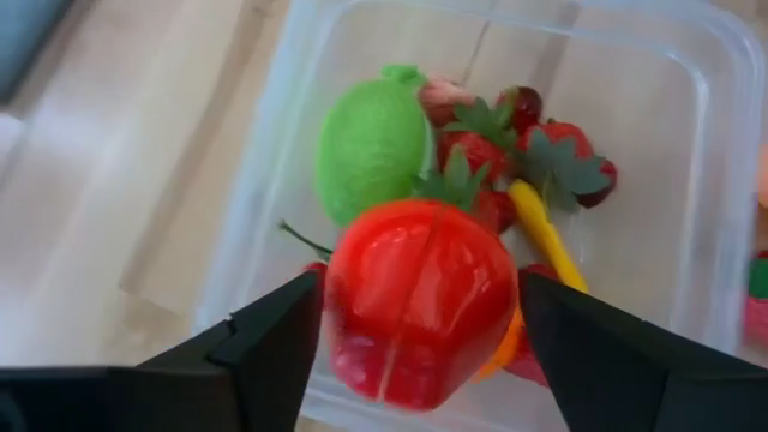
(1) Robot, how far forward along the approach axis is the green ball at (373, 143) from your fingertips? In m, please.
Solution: 0.058 m.
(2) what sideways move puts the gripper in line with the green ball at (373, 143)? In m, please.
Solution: Left by 0.016 m.
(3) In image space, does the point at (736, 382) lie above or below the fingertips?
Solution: Below.
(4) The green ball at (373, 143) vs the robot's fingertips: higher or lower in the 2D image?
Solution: Higher.
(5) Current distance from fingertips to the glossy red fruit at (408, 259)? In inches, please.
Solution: 0.6 in.
